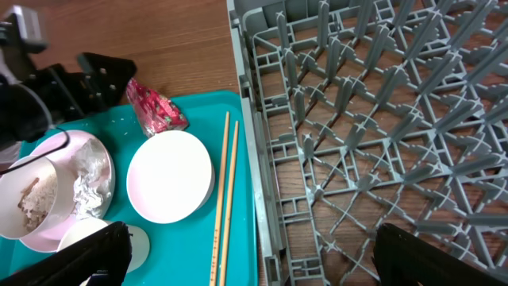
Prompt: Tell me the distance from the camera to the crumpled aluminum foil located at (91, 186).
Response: 36.8 cm.

